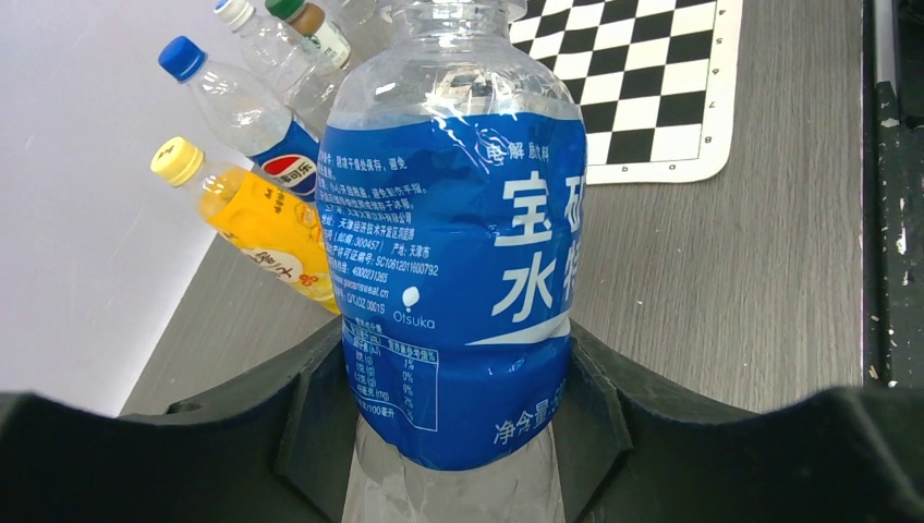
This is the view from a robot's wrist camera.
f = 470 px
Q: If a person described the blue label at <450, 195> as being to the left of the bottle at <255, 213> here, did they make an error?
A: yes
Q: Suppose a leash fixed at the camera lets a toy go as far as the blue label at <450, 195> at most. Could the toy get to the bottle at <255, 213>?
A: no
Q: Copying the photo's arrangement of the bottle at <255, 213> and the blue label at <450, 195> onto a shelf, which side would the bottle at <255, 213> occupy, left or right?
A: left
